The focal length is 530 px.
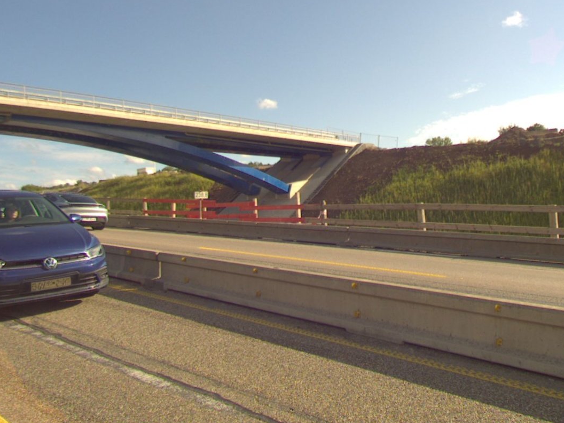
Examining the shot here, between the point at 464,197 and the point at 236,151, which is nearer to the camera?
the point at 464,197

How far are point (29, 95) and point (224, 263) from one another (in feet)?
116

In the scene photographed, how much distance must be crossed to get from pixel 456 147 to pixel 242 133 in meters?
23.0

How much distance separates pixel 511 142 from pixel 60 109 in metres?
40.8

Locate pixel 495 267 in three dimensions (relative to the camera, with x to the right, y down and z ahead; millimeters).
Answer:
(4105, 1056, 9948)

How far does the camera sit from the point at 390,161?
5985 centimetres

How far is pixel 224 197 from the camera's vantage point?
72.2 metres

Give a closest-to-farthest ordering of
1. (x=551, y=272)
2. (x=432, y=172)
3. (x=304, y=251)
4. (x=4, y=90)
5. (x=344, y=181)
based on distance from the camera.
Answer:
(x=551, y=272), (x=304, y=251), (x=4, y=90), (x=432, y=172), (x=344, y=181)

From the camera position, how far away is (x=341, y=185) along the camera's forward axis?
59.5 m

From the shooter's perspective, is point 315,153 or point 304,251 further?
point 315,153

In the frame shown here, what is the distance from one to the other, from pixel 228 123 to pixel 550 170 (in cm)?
3012

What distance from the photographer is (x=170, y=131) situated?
49863mm

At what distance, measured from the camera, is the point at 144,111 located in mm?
46368

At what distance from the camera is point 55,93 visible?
41.4 metres

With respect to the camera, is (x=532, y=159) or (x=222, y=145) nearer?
(x=532, y=159)

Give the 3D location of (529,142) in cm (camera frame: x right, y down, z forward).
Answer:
(2398, -645, 4905)

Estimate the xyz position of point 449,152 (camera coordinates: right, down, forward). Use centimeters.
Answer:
(1797, -609, 5518)

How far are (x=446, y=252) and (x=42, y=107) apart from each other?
36.3 metres

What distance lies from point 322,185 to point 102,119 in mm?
26290

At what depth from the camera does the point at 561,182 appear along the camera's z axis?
136 feet

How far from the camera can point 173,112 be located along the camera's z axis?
48.3 metres

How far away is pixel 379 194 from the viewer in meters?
53.1

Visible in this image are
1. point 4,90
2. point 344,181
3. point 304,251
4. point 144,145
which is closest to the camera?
point 304,251
